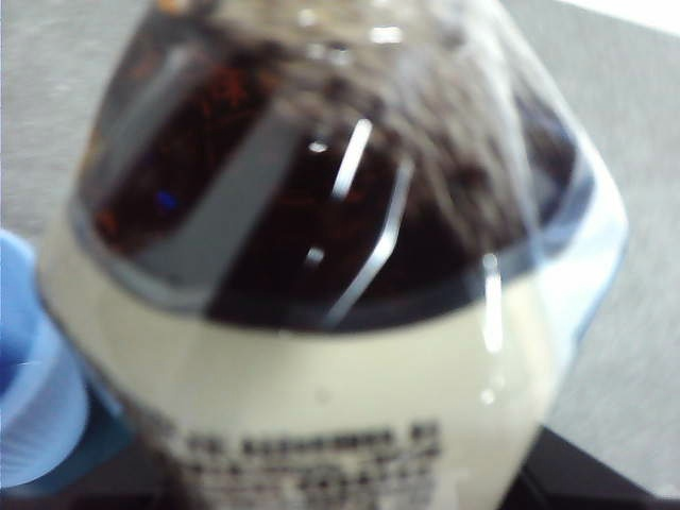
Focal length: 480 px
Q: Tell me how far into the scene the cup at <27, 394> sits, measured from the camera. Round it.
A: 5 inches.
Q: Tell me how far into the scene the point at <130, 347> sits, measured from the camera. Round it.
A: 10 inches.
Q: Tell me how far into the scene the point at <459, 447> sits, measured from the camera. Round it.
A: 4 inches.
